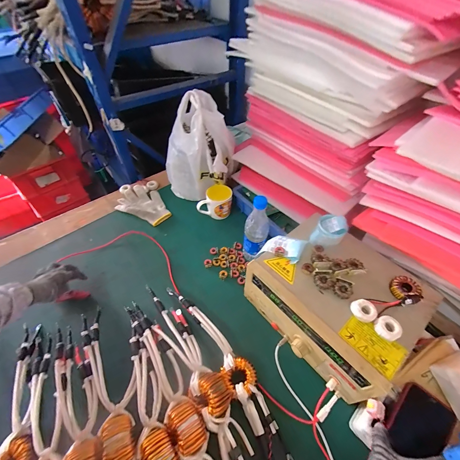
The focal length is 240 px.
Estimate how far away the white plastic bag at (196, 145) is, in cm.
80.5
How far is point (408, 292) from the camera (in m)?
0.470
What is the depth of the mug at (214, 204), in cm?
82.3
